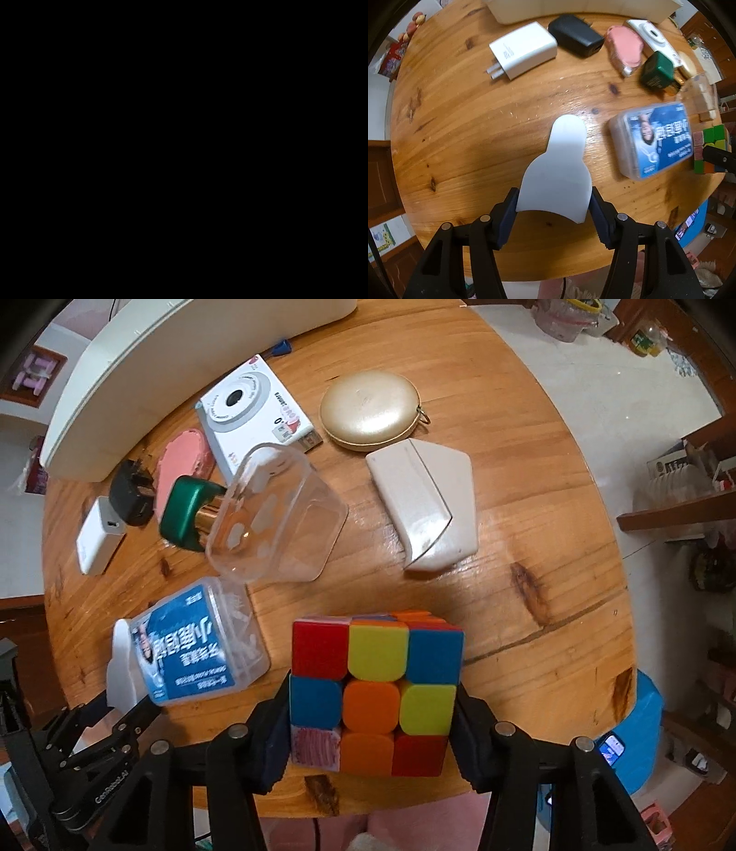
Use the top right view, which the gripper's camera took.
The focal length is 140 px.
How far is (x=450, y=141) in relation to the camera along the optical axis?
13.0cm

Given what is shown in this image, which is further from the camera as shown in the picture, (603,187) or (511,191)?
(603,187)

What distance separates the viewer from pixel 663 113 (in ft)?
0.305

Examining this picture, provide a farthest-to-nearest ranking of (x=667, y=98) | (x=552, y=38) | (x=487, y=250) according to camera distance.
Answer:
(x=667, y=98), (x=552, y=38), (x=487, y=250)

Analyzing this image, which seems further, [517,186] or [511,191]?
[517,186]

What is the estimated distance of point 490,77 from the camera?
127mm

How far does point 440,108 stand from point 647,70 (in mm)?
247

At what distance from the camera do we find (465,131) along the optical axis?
12.9cm

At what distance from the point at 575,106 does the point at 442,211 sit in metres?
0.206

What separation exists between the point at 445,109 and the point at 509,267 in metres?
0.215

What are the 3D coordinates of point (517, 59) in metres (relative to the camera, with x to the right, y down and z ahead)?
(-0.030, -0.082, 0.101)

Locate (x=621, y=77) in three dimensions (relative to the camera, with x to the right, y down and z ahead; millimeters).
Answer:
(75, -84, 125)

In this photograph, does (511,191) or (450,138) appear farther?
(450,138)

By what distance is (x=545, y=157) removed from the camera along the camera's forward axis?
10.8 cm

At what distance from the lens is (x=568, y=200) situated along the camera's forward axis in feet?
0.327

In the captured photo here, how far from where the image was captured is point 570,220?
13.0 centimetres

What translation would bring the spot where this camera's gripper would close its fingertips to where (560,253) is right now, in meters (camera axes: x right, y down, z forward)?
(0.009, 0.077, 0.001)

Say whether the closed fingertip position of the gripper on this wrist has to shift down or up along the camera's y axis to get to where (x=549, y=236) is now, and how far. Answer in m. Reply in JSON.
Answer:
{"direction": "down", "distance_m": 0.052}

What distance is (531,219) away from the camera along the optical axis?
13.0 centimetres

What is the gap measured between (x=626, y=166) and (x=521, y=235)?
0.125 meters

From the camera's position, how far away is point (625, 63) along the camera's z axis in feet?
0.360

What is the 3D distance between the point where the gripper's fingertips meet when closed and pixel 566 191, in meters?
0.032

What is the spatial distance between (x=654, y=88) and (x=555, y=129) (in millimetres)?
122

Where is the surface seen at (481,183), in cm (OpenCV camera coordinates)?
(-7.3, 3.0, 13.0)

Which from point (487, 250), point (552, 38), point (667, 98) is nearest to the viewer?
point (487, 250)

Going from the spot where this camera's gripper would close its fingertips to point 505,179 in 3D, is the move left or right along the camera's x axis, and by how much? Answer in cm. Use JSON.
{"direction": "left", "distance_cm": 4.5}

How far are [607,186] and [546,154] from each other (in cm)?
6.9
